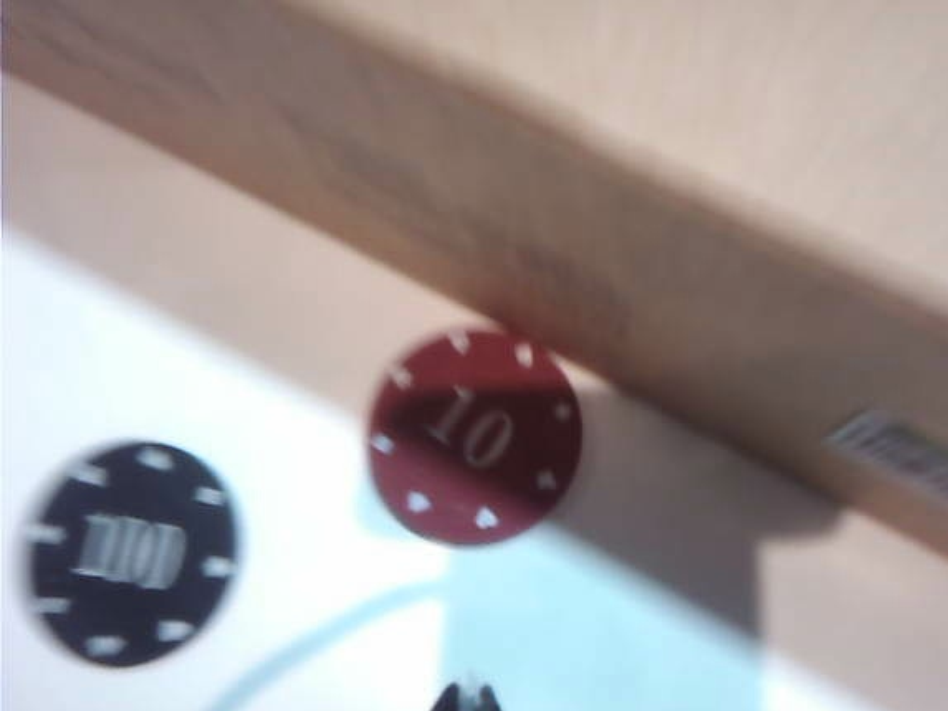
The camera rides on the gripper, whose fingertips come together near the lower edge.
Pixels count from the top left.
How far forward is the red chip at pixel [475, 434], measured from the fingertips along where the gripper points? 47 mm.
